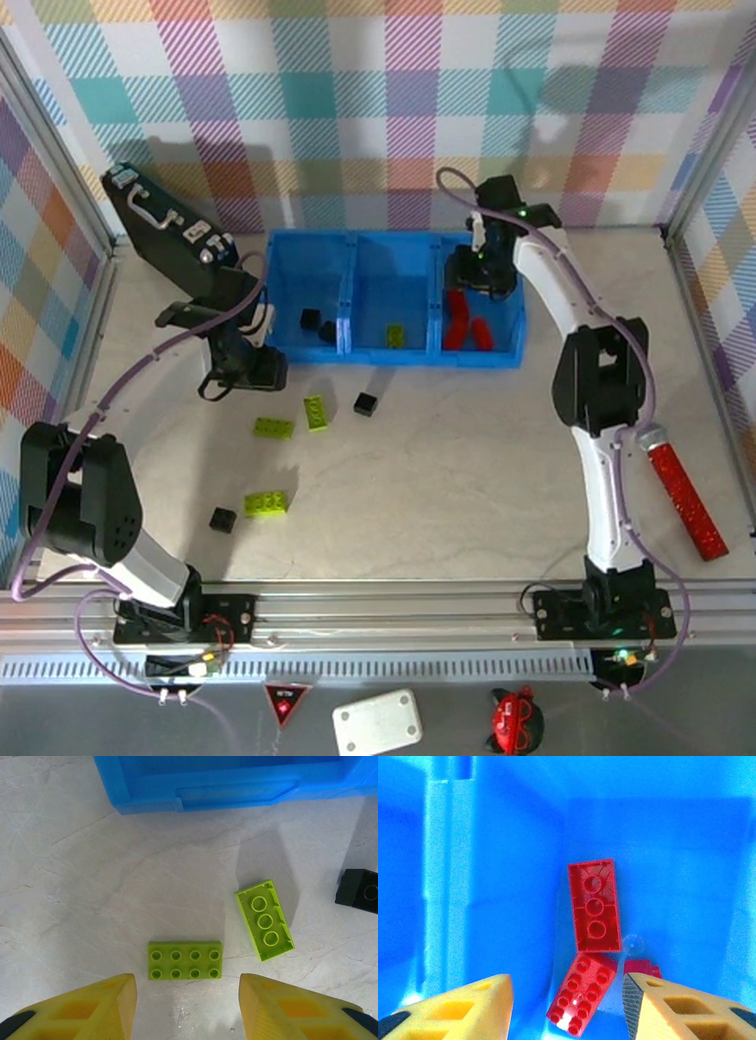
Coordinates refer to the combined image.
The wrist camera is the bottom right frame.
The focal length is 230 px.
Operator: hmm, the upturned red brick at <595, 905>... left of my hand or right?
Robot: Right
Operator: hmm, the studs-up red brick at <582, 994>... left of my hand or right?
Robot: Right
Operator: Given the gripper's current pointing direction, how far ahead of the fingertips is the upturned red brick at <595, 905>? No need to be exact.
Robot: 0.08 meters
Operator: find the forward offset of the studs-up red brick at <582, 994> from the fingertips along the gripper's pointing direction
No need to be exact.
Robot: 0.06 meters
